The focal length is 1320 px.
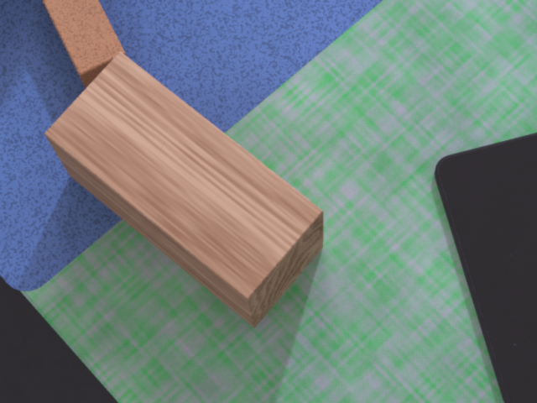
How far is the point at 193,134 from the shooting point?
68.6cm

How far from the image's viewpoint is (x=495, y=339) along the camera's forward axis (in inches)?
28.14

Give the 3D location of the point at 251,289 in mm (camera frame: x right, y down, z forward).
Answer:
(-9, 44, 661)

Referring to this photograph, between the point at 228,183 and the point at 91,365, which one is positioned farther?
the point at 91,365

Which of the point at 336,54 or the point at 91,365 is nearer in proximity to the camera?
the point at 91,365

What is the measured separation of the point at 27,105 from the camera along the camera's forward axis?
2.537 feet

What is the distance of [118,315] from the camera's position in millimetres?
735

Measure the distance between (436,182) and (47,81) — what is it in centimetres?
23.6

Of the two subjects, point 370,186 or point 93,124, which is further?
point 370,186

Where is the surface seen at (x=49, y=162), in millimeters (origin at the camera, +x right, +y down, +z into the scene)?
(-127, -23, 762)

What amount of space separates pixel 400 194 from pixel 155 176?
0.494 feet

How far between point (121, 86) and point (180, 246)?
9.3 cm

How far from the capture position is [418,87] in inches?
30.20

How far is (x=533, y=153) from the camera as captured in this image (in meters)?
0.74

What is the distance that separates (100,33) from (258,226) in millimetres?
165

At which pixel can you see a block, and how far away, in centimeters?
(188, 188), 67.7 centimeters

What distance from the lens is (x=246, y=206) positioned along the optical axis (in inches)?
26.51

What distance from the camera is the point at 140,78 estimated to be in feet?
2.28
